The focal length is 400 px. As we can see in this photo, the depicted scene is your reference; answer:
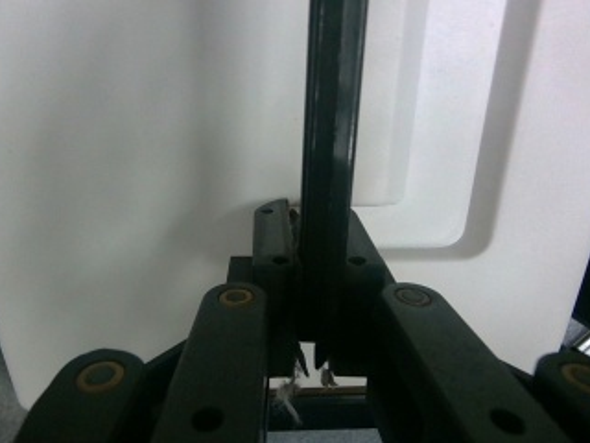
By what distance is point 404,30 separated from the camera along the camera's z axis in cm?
17.7

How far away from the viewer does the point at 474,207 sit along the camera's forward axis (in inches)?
7.91

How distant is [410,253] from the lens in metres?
0.20

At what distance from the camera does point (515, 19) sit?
179 millimetres

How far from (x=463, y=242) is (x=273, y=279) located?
0.15 m

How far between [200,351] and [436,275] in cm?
16.6

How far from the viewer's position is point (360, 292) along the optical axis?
8.4 cm

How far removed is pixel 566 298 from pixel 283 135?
164 millimetres

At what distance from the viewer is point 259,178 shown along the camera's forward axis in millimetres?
181

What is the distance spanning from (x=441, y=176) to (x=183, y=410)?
17.4cm

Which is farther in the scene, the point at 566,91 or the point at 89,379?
the point at 566,91

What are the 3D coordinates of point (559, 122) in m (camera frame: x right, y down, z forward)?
(0.118, -0.044, 0.188)

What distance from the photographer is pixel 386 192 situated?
0.641 ft

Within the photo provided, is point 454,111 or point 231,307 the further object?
point 454,111

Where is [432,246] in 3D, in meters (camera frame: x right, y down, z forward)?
(0.067, 0.012, 0.204)

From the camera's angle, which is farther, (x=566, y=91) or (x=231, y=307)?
(x=566, y=91)

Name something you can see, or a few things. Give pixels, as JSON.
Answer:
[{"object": "dark bar", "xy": [329, 157]}]

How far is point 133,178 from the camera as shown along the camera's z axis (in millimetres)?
175
